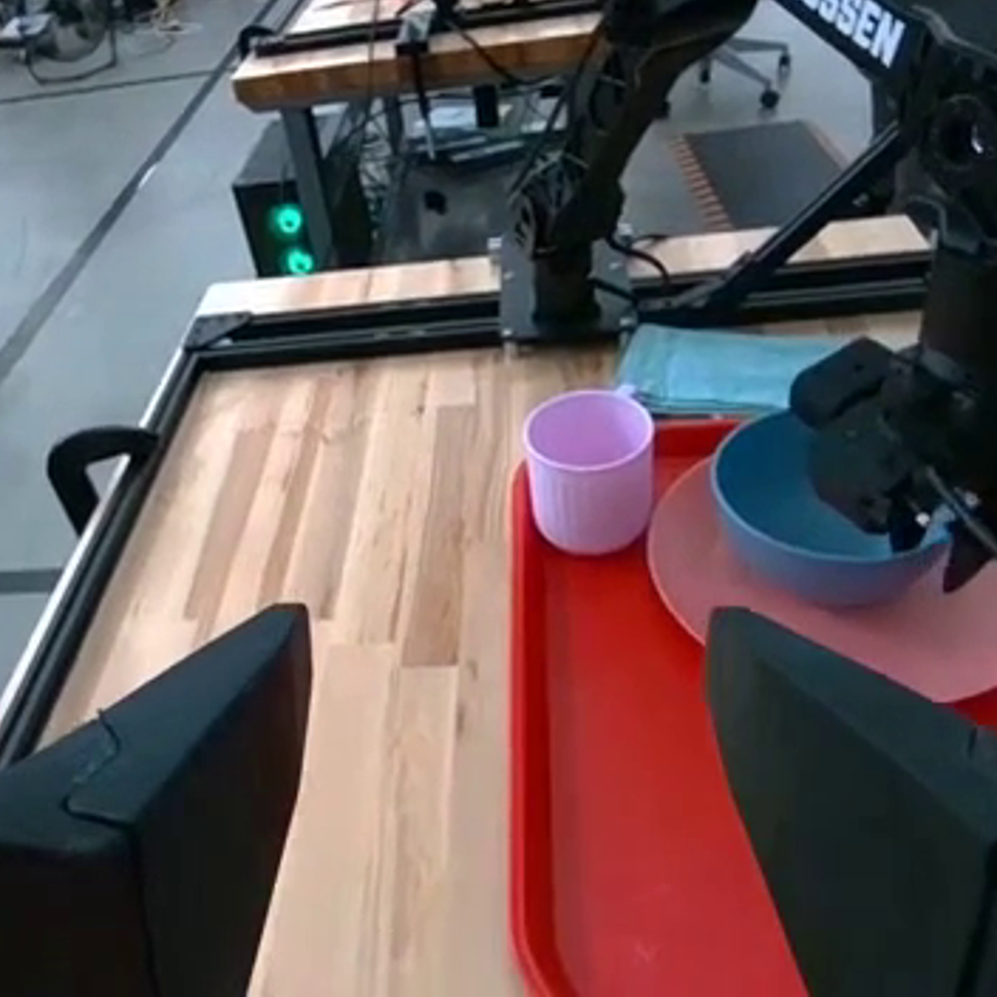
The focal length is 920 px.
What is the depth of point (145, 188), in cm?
353.5
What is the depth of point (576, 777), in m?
0.531
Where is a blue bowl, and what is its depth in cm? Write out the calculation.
Pixel: (808, 556)
Edge pixels: (718, 452), (901, 591)
Size in pixels = √((901 − 718)² + (591 − 452)²) = 230 px
Physical size ≈ 14.1 cm
Depth = focal length × physical size ÷ size in pixels = 920 × 14.1 ÷ 230 = 56.4 cm
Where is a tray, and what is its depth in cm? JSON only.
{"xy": [644, 921], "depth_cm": 46.5}
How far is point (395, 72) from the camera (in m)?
1.695
